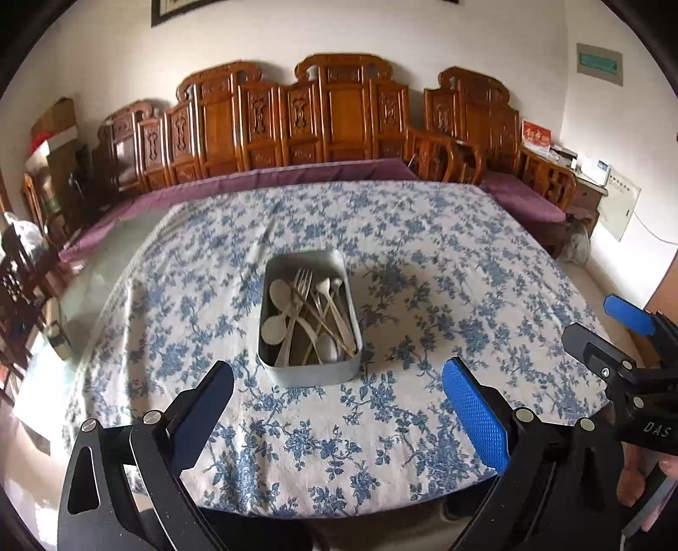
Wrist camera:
The estimated depth of the surface at (371, 396) from the camera is 11.7 inches.
From the lens, the surface at (312, 293) is about 15.7 inches away.
The distance from the surface at (323, 137) to the surface at (312, 293) is 45.3 inches.
In the comparison between the surface at (464, 306) and the surface at (310, 337), the closer to the camera is the surface at (310, 337).
Measured from the camera, the farther of the surface at (334, 326) and the surface at (323, 137) is the surface at (323, 137).
The surface at (420, 316) lies at roughly 15.2 inches from the camera.
